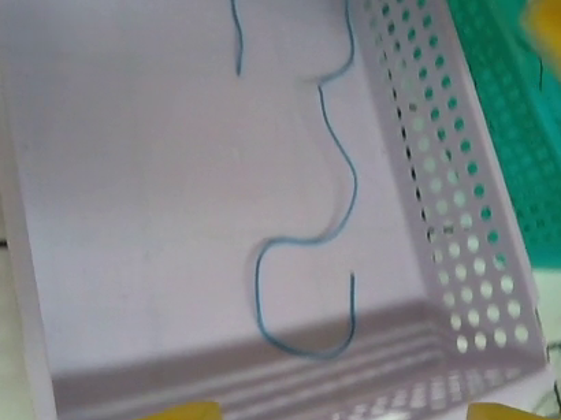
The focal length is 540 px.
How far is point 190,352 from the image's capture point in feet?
0.903

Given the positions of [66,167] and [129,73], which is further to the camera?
[129,73]

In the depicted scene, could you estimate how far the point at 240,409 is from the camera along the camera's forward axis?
27.7 cm

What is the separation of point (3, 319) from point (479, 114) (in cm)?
27.4

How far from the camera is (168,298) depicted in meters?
0.280

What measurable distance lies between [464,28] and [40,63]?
9.94 inches

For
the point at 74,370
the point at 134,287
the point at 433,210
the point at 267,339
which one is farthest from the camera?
the point at 433,210

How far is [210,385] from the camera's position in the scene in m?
0.275

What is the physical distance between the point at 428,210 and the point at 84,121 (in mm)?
215

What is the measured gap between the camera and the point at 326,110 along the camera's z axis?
369mm

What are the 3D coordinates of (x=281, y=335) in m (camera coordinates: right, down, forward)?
(0.001, 0.070, 0.301)

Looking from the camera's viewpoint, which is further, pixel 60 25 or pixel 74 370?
pixel 60 25

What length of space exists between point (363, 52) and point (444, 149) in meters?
0.105

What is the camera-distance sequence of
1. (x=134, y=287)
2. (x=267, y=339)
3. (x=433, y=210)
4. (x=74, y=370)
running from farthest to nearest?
(x=433, y=210), (x=267, y=339), (x=134, y=287), (x=74, y=370)

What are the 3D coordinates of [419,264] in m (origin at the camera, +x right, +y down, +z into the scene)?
(0.095, 0.037, 0.363)

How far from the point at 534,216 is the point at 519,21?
26.7 cm

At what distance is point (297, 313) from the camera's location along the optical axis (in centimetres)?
31.0

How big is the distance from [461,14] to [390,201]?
0.131 metres

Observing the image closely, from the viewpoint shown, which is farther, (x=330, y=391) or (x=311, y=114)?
(x=311, y=114)

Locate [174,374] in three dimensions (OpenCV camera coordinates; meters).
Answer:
(-0.051, 0.081, 0.269)

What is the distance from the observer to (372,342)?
327 millimetres

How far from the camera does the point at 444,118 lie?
341mm

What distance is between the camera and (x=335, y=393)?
30.5cm
